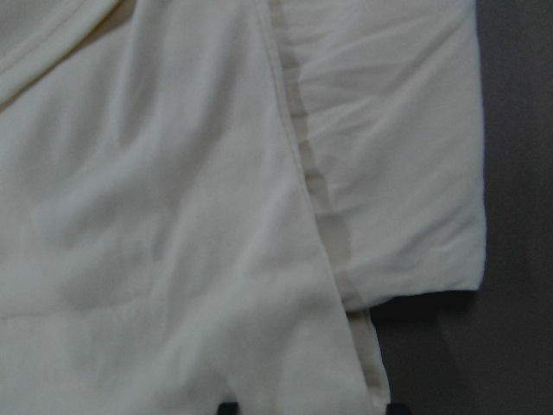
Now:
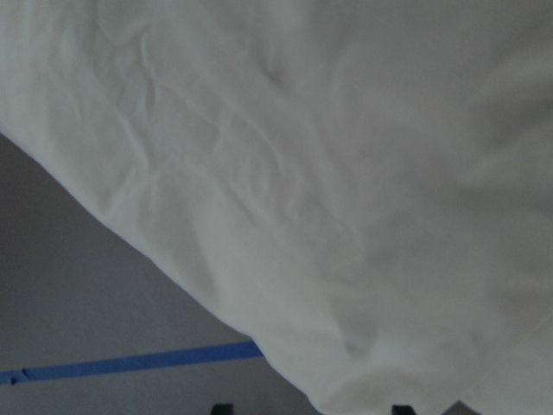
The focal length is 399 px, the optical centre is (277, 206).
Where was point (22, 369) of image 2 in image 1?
out of view
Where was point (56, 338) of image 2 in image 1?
out of view
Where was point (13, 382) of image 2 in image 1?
out of view
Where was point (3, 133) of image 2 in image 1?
out of view
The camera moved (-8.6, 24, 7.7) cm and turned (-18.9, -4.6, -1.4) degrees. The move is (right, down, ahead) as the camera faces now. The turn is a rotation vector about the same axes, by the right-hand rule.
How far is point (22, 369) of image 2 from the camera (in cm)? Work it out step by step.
Same point in image 1: out of view, so can't triangulate
Depth by eye ≈ 28.1 cm
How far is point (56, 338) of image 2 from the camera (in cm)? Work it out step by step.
Same point in image 1: out of view, so can't triangulate
Depth by eye ≈ 26.1 cm
